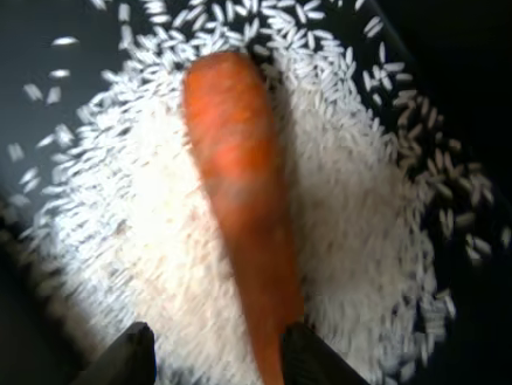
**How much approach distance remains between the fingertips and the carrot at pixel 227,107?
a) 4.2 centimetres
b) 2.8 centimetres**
a

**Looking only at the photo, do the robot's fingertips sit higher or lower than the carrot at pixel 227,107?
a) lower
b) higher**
a

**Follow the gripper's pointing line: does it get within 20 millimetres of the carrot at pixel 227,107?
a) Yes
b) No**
b

